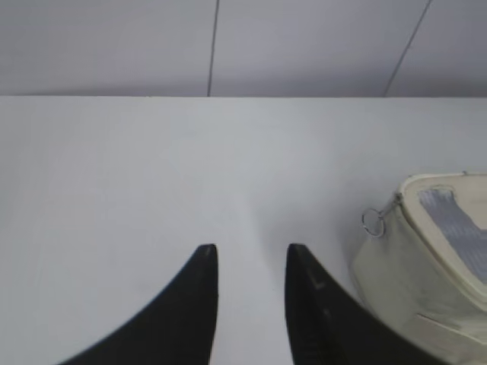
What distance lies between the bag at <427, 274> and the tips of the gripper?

about 25.0 centimeters

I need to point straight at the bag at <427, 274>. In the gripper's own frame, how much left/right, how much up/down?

14.9 centimeters to the right, 11.7 centimeters down

